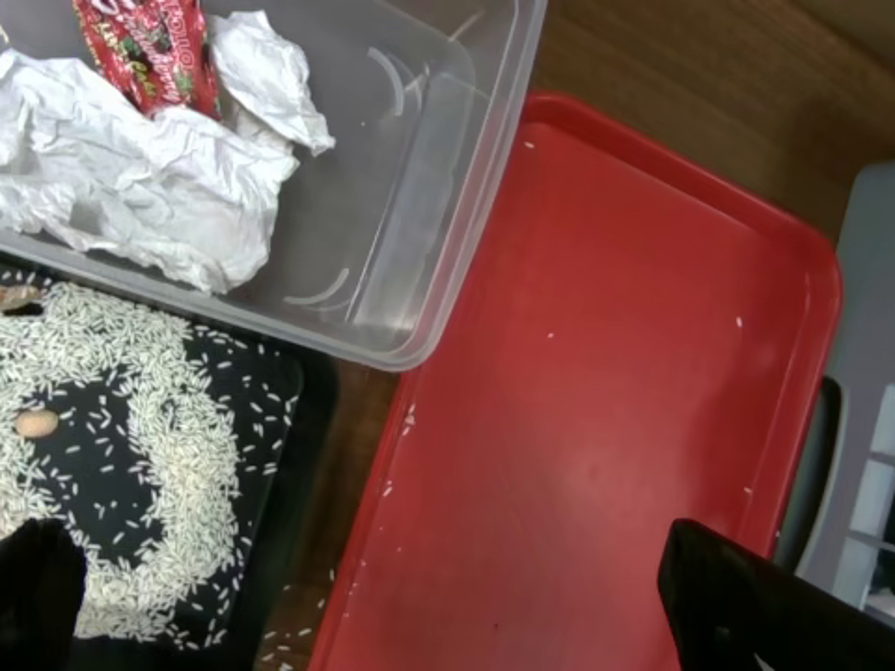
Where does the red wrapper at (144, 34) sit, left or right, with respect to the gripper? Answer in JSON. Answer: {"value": "left"}
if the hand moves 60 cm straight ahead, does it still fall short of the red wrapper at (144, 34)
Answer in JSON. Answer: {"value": false}
